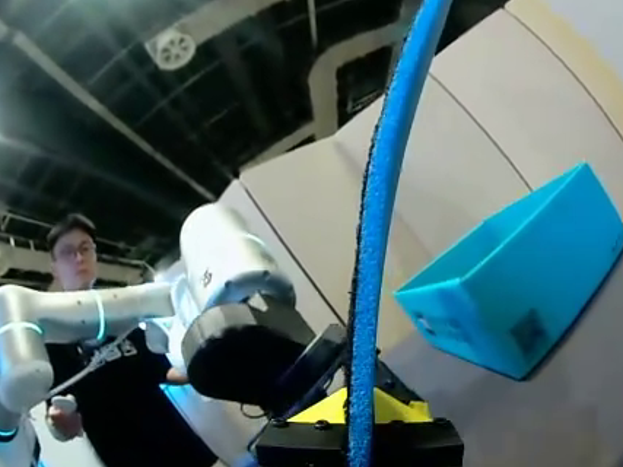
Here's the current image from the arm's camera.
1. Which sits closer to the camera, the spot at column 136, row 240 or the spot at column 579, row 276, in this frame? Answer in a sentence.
In the comparison between the spot at column 136, row 240 and the spot at column 579, row 276, the closer to the camera is the spot at column 579, row 276.
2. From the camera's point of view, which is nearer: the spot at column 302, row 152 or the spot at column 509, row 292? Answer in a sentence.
In the depth comparison of the spot at column 302, row 152 and the spot at column 509, row 292, the closer one is the spot at column 509, row 292.
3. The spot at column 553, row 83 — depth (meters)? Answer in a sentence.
Relative to the camera, the spot at column 553, row 83 sits at a depth of 1.36 m.
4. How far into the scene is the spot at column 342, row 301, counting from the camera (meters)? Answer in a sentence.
The spot at column 342, row 301 sits 1.60 m from the camera.
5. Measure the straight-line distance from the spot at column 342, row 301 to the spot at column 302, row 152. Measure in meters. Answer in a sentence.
The distance from the spot at column 342, row 301 to the spot at column 302, row 152 is 0.98 m.
